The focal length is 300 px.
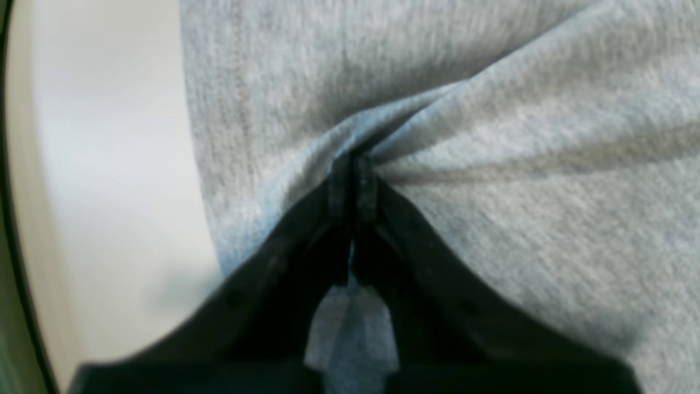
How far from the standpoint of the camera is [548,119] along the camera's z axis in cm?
10.8

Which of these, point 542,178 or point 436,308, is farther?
point 542,178

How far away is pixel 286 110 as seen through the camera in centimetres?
12.4

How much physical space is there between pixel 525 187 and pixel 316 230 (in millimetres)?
83

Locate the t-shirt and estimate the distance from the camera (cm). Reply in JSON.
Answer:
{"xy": [492, 219], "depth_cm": 11.6}

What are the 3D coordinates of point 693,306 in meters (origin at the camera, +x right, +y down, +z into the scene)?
(0.121, 0.038, 0.104)

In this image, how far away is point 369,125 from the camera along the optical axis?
0.116m

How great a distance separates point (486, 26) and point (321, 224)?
9.4 centimetres

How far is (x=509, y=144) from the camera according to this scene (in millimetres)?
109

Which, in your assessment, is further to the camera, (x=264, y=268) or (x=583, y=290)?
(x=583, y=290)

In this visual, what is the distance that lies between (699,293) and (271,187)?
165 mm

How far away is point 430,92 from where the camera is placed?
4.47 inches

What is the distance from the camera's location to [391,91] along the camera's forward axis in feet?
0.390

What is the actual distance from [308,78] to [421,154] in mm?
55

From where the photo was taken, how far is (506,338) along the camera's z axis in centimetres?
5.3

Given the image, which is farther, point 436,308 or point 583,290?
point 583,290

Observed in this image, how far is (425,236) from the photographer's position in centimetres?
7.9

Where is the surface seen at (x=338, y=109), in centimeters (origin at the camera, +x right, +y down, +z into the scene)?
(-0.7, -3.8, 12.3)
